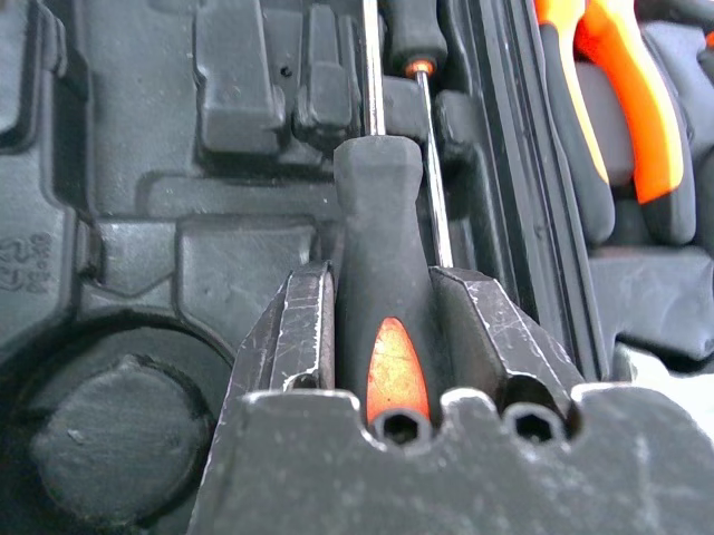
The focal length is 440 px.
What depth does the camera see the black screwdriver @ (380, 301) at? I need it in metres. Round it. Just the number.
0.09
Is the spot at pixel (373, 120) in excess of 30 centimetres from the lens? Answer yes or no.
no
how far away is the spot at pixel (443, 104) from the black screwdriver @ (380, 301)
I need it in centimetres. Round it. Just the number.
7
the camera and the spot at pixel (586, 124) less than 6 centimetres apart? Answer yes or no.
no
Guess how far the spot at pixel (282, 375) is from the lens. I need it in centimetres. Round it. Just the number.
6
